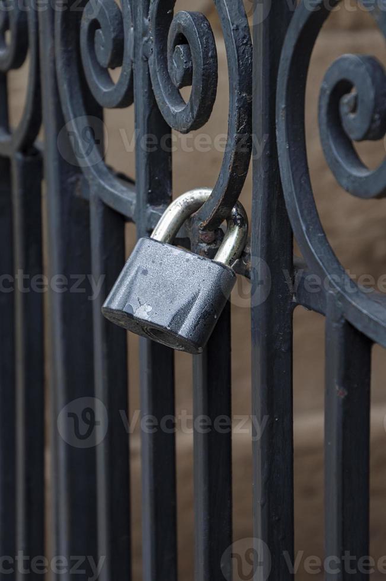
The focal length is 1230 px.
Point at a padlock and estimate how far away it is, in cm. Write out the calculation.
Position in the image: (176, 280)
Opposite edges: (142, 336), (238, 202)
Size in the image = sqrt((238 - 142)^2 + (336 - 202)^2) = 165 px
Physical size ≈ 8.3 cm
Depth = focal length * physical size / size in the image = 1230 * 8.3 / 165 = 61.9 cm
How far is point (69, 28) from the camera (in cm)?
76.0
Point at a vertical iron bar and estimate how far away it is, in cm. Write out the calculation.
Position in the image: (68, 329)
Opposite edges: (51, 5), (85, 574)
Size in the image = sqrt((85 - 51)^2 + (574 - 5)^2) = 570 px
Physical size ≈ 38.2 cm
Depth = focal length * physical size / size in the image = 1230 * 38.2 / 570 = 82.4 cm
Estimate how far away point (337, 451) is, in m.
0.589
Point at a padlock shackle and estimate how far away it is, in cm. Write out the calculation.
Position in the image: (188, 209)
Opposite edges: (165, 211), (245, 239)
Size in the image = sqrt((245 - 165)^2 + (239 - 211)^2) = 85 px
Physical size ≈ 4.4 cm
Depth = focal length * physical size / size in the image = 1230 * 4.4 / 85 = 63.7 cm
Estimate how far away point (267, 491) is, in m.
0.622
